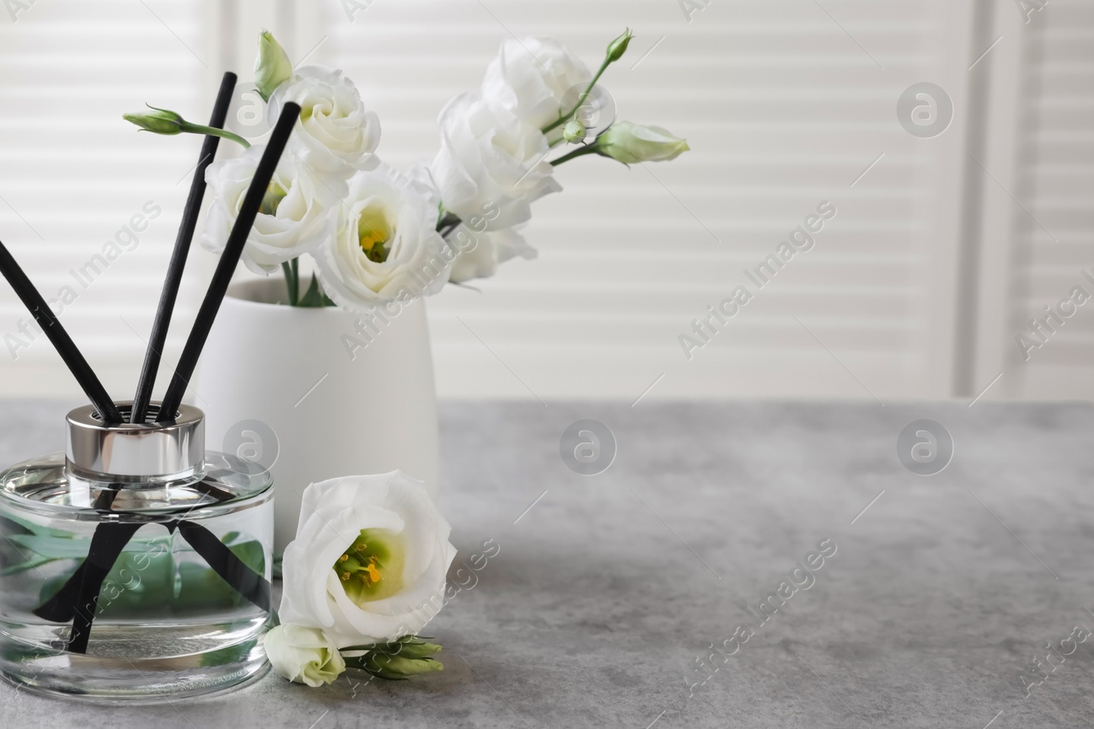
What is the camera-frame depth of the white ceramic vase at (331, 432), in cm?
98.2
